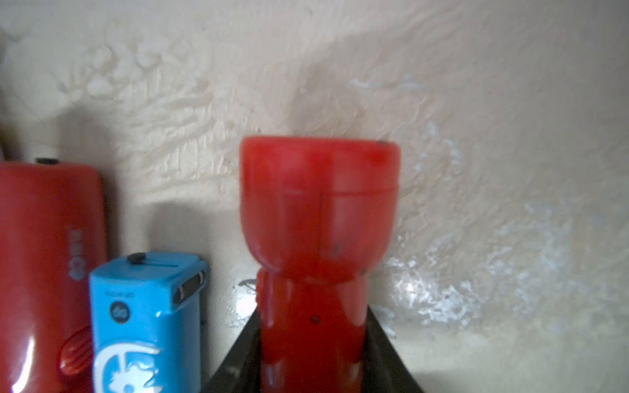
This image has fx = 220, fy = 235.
**Question:** What depth does the camera see point [49, 277] at?
**Answer:** Looks like 84 mm.

**Question:** How much distance separates the camera from point [344, 96]?
**Answer:** About 86 mm.

**Question:** How far off is point [508, 307] from whoever took this picture?
**Answer:** About 91 mm.

**Question:** distance camera point [426, 254]
**Answer:** Depth: 92 mm.

